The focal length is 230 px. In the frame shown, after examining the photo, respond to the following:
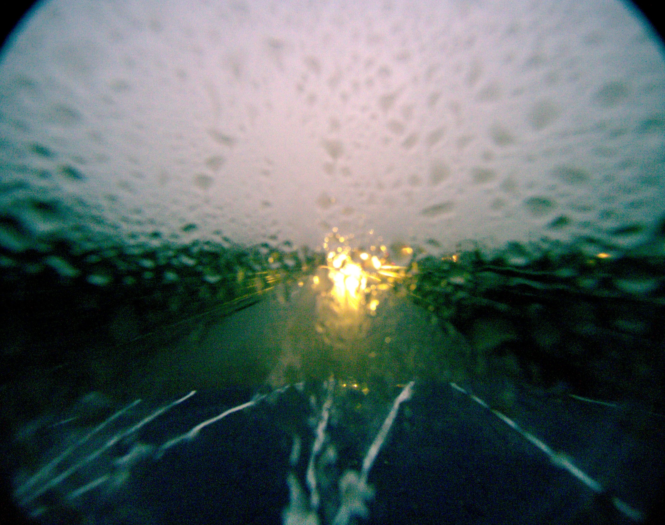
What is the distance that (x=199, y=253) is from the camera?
29004mm

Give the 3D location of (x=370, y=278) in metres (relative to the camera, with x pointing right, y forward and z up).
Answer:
(3.67, 23.47, -1.37)

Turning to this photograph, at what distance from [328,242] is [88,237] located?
82.8ft

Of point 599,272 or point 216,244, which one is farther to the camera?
point 216,244

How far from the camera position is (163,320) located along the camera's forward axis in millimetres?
7432

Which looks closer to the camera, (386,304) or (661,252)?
(386,304)

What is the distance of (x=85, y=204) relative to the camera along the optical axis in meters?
26.3

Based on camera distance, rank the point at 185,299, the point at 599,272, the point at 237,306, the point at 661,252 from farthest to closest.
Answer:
the point at 661,252
the point at 599,272
the point at 237,306
the point at 185,299

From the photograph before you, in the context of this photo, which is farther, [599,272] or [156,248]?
[156,248]

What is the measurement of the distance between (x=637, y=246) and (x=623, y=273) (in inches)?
4176

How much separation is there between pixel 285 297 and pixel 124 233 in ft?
87.0

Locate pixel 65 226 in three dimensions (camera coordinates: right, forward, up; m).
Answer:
(-32.19, 27.98, 4.57)

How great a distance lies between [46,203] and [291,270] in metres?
26.8

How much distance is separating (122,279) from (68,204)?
18.1m

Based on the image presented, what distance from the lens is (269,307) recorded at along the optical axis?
940 cm

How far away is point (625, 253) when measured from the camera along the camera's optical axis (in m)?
68.3

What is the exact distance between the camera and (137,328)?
21.3 ft

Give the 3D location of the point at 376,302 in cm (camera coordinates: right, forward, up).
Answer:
(179, 978, -154)

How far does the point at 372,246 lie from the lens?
3031 mm

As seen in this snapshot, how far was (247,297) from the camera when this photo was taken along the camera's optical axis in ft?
41.5

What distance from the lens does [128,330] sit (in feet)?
21.2

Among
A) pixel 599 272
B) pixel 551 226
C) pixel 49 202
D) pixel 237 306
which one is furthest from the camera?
pixel 49 202

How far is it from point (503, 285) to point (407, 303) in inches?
148
